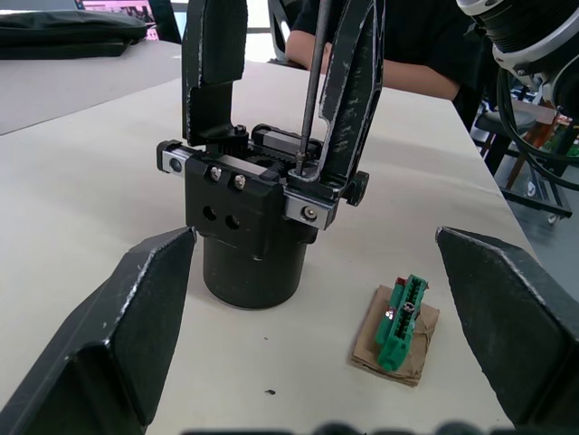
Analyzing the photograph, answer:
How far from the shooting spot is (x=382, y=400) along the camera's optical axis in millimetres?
133

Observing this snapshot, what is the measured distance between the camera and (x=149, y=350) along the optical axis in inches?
2.71

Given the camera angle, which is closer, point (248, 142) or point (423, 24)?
point (248, 142)

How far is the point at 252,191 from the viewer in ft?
0.391

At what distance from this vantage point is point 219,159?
0.436 feet

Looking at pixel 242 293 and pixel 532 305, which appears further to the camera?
pixel 242 293

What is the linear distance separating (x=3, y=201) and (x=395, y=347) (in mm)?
236

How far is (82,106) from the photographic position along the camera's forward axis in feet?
1.218

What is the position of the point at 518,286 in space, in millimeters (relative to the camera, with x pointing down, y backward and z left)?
(14, -68, -45)

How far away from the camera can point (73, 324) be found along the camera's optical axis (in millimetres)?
60

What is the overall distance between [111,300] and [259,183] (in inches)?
2.58

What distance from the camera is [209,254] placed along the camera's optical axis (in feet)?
0.517

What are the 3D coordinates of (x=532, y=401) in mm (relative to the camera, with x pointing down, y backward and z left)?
(34, -64, -44)

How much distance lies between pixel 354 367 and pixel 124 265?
4.19 inches

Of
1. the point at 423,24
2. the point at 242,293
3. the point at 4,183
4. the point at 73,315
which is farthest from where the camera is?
the point at 423,24

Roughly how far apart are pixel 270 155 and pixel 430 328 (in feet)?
0.350

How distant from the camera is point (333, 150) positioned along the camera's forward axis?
123 millimetres

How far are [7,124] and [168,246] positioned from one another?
13.26 inches

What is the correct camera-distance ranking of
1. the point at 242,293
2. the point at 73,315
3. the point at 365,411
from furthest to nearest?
the point at 242,293 → the point at 365,411 → the point at 73,315

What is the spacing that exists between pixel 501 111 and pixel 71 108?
41.5 cm

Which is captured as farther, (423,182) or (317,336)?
(423,182)

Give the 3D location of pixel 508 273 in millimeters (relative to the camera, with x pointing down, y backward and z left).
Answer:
(12, -71, -45)

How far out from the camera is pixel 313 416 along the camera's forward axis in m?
0.125
